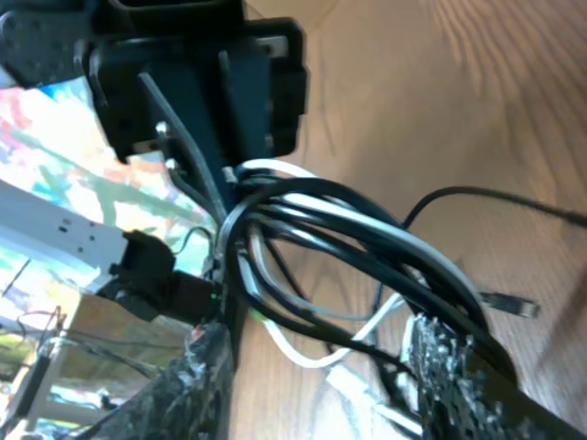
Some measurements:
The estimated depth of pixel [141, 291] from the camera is 47.2 centimetres.
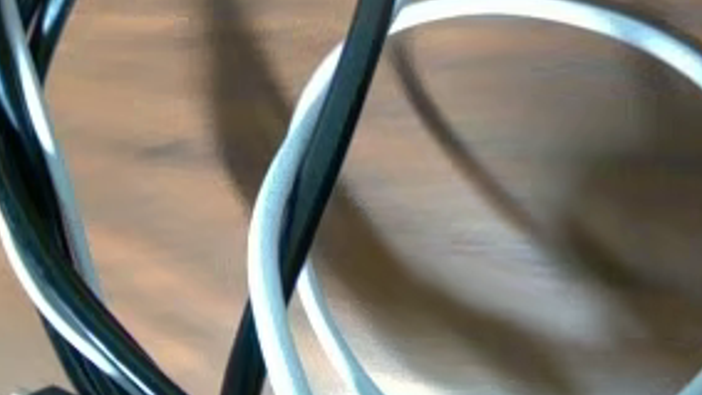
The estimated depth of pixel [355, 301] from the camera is 14.2 centimetres.
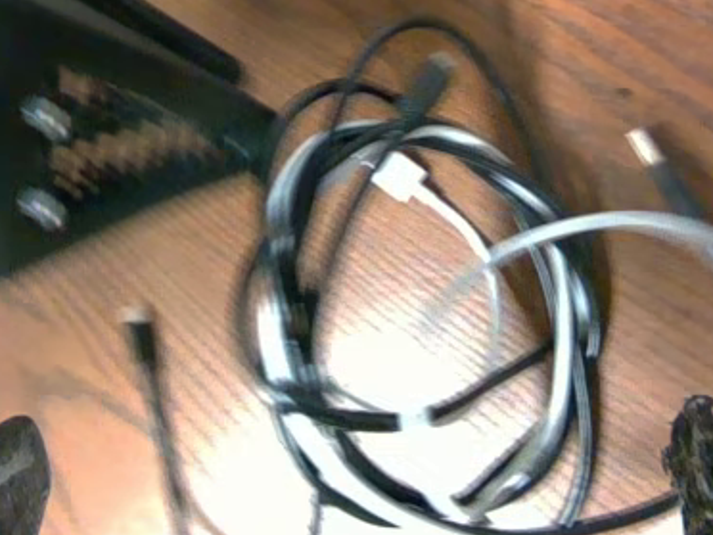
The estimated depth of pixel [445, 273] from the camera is 22.6 centimetres.
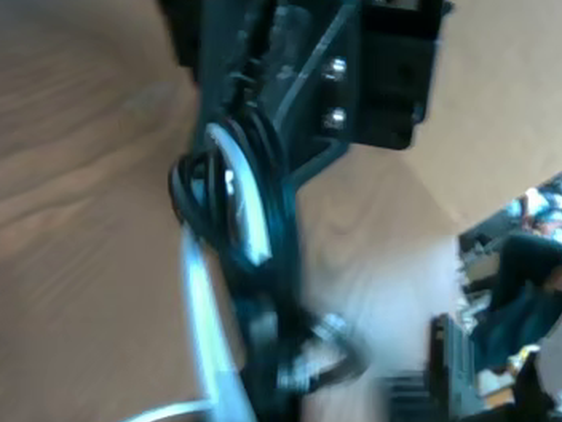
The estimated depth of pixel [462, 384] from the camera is 59.6 centimetres.
